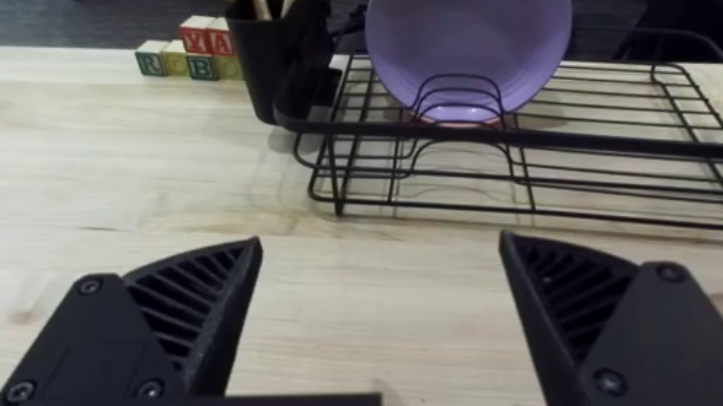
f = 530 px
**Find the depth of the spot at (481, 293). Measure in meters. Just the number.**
0.36

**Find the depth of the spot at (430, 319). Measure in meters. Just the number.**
0.35

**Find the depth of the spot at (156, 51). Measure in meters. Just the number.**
0.59

